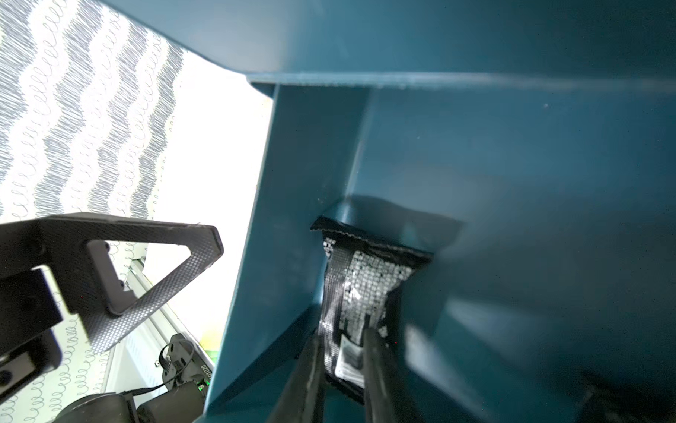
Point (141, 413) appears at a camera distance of 27.3 cm.
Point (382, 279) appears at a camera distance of 11.0 cm.
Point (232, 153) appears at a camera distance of 33.4 cm.
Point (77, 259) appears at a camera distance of 12.2 cm.
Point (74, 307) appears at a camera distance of 12.4 cm.
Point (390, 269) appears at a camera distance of 11.0 cm.
